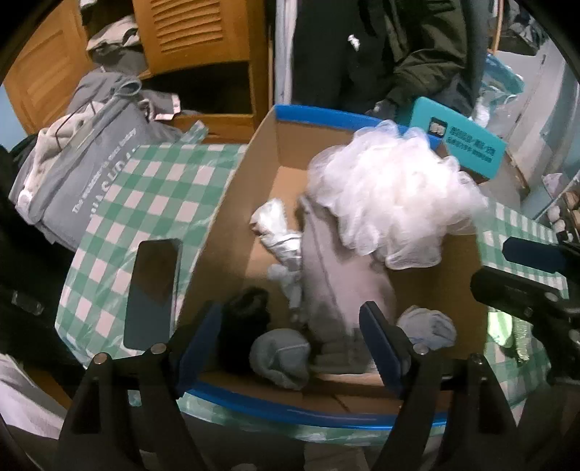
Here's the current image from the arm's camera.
I'm wondering how far the surface at (104, 184) is from the surface at (378, 298). [cm] Reply in plain English.
The actual distance between the surface at (378, 298) and the surface at (104, 184) is close to 50.6 cm.
Depth estimate for the surface at (313, 208), please. [cm] Reply in plain English.
From the viewpoint of this photo, the surface at (313, 208) is 22.5 cm away.
Between the surface at (350, 274) and the surface at (104, 184), what's closest to the camera? Reply in plain English.
Of the surface at (350, 274) and the surface at (104, 184), the one in front from the camera's view is the surface at (350, 274).
Let me know the depth of the surface at (269, 129). [cm] Reply in plain English.
The estimated depth of the surface at (269, 129) from the camera is 24.4 cm.
How far into the scene is the surface at (195, 148), counting from the camera, in cm? Reply in plain English.
Measured from the camera, the surface at (195, 148) is 35.8 cm away.
How far is the surface at (269, 129) to the surface at (343, 212), in cm? Reply in plain English.
A straight line from the surface at (269, 129) to the surface at (343, 212) would be 14.6 cm long.
How far into the scene is the surface at (378, 298), counting from the camera, in cm? Reply in plain English.
The surface at (378, 298) has a depth from the camera of 19.6 cm.
The surface at (343, 212) is how far from the camera, in cm? Reply in plain English.
The range from the camera to the surface at (343, 212) is 18.4 cm.
